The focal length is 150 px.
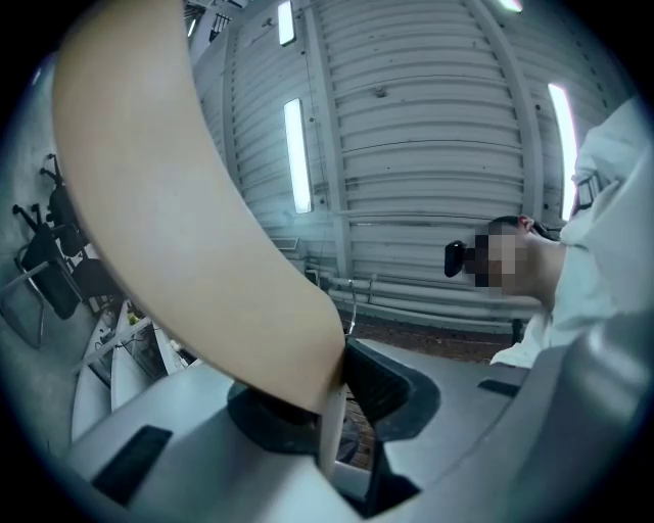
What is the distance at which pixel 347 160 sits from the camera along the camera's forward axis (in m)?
1.51

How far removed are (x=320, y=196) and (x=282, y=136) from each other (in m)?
1.04

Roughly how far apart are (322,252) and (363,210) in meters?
0.91

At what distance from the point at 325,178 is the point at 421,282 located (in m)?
1.66

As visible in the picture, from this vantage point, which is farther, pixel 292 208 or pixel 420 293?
pixel 292 208

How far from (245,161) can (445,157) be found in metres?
2.80

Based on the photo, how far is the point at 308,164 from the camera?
4.472 ft

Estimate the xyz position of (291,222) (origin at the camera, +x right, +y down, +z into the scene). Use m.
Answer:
(-0.555, -0.615, 2.180)

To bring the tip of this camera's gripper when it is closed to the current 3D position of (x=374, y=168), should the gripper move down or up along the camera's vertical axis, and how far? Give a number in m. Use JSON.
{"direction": "up", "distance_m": 1.055}

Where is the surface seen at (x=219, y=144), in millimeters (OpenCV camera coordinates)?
(-1996, -2167, 2018)

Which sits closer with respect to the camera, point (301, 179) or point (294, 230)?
point (301, 179)

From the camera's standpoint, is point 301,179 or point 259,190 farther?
point 259,190

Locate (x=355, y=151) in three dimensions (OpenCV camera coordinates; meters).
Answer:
(0.272, -1.211, 1.436)

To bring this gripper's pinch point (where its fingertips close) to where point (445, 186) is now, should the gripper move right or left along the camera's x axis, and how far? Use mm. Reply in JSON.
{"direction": "right", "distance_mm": 1088}

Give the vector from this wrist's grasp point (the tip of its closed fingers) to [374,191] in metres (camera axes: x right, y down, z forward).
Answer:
(0.468, -0.828, 1.412)

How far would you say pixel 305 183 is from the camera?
1.42 m

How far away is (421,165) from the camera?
47.53 inches

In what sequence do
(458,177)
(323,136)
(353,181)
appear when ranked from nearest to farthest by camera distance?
(458,177)
(323,136)
(353,181)

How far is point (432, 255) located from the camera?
148.7 cm

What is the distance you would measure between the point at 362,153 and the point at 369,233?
88.3 centimetres

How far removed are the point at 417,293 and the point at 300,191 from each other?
1.51 meters

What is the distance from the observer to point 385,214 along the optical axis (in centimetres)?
140.2

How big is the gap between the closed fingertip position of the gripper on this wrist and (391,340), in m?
1.53

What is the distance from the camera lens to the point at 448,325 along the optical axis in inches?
52.18

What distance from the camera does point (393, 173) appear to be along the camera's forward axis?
135.8 centimetres

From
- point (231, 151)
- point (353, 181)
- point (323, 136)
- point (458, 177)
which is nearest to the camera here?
point (458, 177)

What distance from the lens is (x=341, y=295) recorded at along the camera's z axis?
1717 mm
